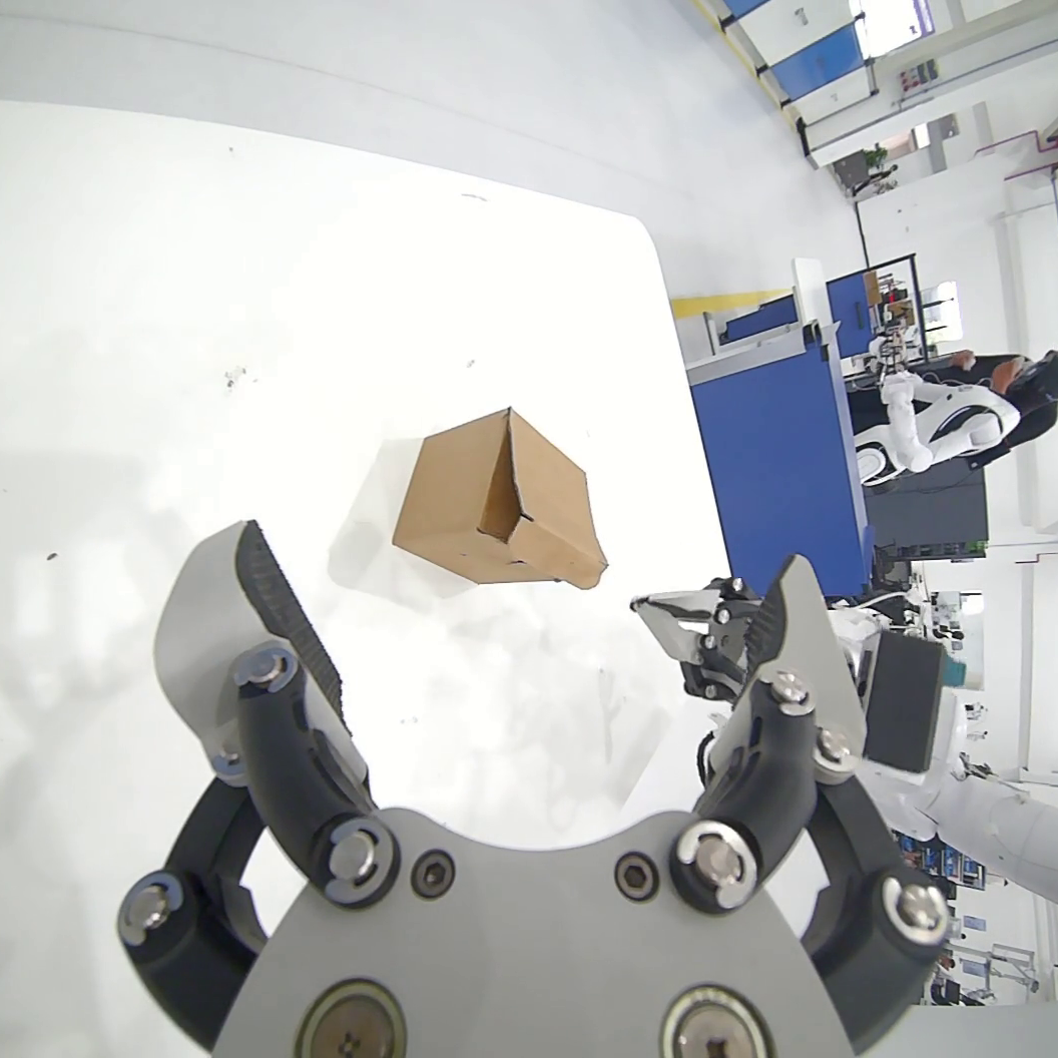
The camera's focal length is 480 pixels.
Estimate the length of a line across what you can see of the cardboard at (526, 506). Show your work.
Actual span: about 12.2 cm
Edge pixels: (413, 470), (593, 527)
Apparent span = sqrt((593 - 413)^2 + (527 - 470)^2) = 189 px
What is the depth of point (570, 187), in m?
1.81
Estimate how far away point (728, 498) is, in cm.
125.5
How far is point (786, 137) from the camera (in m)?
4.71
